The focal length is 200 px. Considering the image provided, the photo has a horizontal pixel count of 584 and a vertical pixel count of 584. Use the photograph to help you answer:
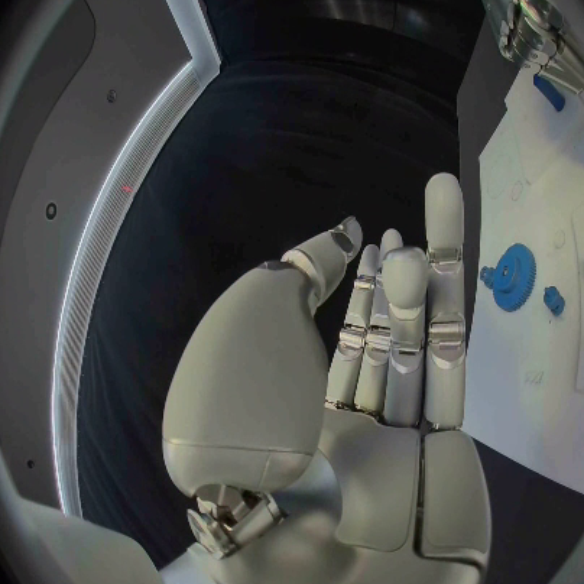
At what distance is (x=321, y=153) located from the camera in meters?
0.768

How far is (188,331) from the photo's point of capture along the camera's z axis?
0.788 meters

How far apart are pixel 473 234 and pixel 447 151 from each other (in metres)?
0.691

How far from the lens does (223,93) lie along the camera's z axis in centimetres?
115.7

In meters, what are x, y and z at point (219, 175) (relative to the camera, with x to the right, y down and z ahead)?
(-0.386, -0.478, 0.926)

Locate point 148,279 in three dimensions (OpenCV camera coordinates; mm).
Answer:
(-815, -56, 958)

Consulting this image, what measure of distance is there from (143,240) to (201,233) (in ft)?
1.784

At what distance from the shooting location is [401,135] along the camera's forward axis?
68.3 cm

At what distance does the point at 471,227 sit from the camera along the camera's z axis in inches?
8.84

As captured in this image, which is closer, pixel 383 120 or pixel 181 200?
pixel 383 120

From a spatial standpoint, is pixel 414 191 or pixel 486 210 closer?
pixel 486 210

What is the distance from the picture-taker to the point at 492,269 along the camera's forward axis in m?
0.167

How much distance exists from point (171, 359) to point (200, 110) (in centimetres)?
142.3

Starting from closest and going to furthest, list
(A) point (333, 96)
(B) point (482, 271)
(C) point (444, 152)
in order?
1. (B) point (482, 271)
2. (C) point (444, 152)
3. (A) point (333, 96)

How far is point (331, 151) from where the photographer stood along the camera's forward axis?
2.482 feet

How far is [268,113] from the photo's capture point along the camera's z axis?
3.050 ft

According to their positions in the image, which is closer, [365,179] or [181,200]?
[365,179]

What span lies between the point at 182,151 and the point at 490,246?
5.166 feet

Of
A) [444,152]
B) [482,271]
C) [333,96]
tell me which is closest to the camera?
[482,271]

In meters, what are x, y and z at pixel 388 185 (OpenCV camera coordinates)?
(0.360, -0.330, 0.654)

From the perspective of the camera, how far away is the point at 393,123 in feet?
2.310

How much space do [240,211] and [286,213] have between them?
22.0 centimetres

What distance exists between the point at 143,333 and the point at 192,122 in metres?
1.223
